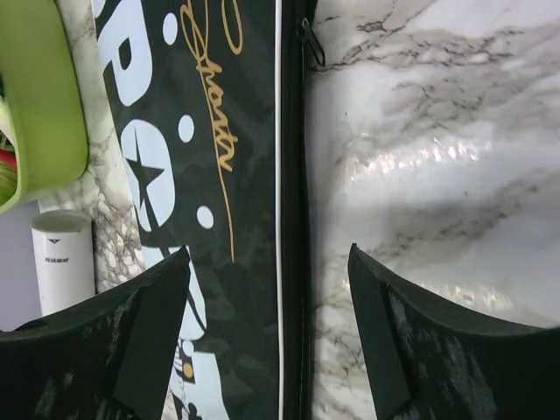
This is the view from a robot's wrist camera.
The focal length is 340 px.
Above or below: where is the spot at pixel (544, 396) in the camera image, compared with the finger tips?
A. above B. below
B. below
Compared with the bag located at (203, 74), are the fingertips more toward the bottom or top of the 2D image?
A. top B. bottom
B. bottom
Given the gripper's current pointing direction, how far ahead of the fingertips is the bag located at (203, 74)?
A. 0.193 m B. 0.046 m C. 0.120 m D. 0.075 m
C. 0.120 m
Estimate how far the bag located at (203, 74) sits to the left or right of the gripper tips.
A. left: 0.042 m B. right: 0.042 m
A. left: 0.042 m
